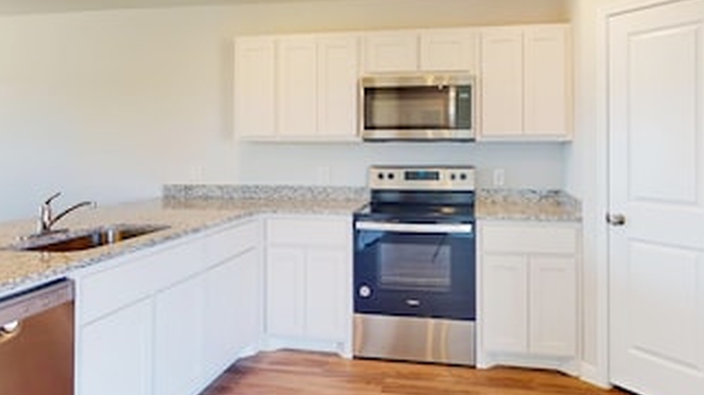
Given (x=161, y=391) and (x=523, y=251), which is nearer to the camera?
(x=161, y=391)

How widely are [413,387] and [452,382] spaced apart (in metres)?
0.24

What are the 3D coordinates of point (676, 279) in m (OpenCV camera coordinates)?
(1.64, 0.40, 2.58)

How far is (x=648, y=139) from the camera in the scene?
8.62 ft

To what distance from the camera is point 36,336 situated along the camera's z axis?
6.02 ft

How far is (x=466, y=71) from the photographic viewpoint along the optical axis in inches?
135

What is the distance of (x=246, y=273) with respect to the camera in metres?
3.39

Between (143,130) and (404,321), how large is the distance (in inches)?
105

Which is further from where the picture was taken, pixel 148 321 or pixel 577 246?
pixel 577 246

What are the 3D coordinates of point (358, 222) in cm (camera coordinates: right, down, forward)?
(6, 14, 341)

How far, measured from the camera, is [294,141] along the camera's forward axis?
397cm

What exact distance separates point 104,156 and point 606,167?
3902mm

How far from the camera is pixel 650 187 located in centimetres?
264

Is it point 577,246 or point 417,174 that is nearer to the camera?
point 577,246

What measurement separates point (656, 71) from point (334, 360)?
254 centimetres

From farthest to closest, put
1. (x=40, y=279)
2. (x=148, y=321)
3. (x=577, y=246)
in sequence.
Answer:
(x=577, y=246), (x=148, y=321), (x=40, y=279)

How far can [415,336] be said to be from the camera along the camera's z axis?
3.38 meters

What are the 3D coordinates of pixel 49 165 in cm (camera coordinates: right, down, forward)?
(-259, -31, 466)

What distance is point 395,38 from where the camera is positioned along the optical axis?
3528 millimetres

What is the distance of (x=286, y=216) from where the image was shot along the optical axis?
11.6 feet

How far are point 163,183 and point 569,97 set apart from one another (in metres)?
3.24

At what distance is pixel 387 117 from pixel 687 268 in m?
1.98

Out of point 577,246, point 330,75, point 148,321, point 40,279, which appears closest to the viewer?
point 40,279
